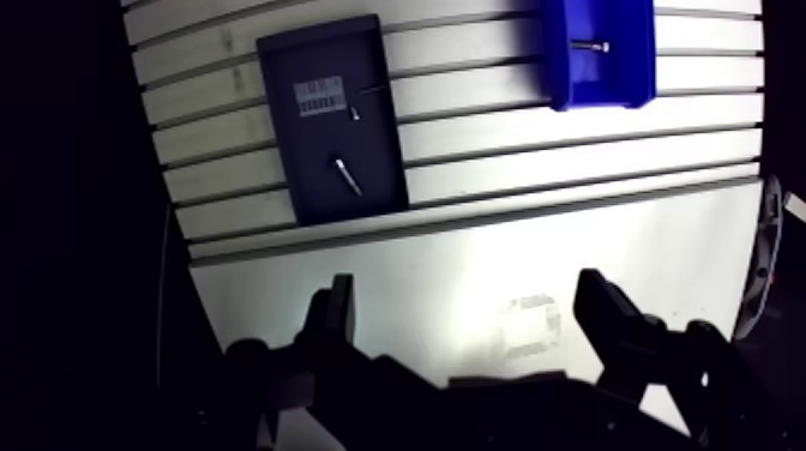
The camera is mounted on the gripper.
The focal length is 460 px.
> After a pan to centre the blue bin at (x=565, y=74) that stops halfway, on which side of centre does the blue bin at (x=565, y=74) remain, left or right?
right
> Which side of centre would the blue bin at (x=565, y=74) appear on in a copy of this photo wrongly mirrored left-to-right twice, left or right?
right
